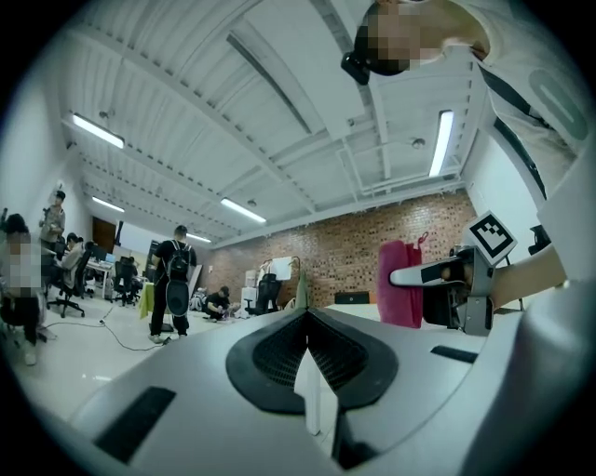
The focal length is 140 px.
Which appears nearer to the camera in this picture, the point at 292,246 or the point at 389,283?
the point at 389,283

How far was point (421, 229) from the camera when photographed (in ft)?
7.154

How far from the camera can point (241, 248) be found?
472.0 centimetres

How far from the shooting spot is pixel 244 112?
4.678ft

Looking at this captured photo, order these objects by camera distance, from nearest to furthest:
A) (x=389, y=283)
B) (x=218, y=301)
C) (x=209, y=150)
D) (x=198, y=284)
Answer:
(x=389, y=283) → (x=209, y=150) → (x=218, y=301) → (x=198, y=284)

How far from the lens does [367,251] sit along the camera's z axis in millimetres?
2618

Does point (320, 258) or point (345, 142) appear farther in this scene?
point (320, 258)

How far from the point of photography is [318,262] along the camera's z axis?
3094mm

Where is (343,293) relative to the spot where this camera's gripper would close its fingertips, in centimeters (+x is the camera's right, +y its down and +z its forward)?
(28.3, 35.0, 84.9)

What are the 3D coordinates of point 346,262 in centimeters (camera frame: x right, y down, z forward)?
(89.2, 50.7, 276.5)

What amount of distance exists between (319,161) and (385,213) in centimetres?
166.8

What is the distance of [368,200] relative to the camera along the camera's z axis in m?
2.844

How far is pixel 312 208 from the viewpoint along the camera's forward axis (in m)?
3.459

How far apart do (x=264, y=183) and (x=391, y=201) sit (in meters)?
2.672

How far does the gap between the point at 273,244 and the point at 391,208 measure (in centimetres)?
311.8

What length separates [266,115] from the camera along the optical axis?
1.499 m

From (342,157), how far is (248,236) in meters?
3.861

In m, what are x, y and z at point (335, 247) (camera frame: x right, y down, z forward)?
(0.708, 0.217, 2.987)

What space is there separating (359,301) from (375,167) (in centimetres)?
246.0

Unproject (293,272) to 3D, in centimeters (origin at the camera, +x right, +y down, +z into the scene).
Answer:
(-19.5, 75.3, 294.6)

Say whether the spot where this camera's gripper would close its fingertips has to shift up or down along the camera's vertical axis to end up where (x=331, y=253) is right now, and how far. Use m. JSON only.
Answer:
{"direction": "down", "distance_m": 0.286}

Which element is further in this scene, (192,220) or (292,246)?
(192,220)

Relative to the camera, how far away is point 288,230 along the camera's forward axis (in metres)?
3.856

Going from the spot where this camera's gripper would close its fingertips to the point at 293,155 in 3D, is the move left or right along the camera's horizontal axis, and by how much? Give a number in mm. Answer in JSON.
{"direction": "left", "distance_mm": 162}

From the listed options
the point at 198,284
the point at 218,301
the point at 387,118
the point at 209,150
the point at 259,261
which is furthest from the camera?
the point at 198,284

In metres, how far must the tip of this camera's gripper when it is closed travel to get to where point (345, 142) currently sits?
2.085

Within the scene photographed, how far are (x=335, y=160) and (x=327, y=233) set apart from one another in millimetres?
1583
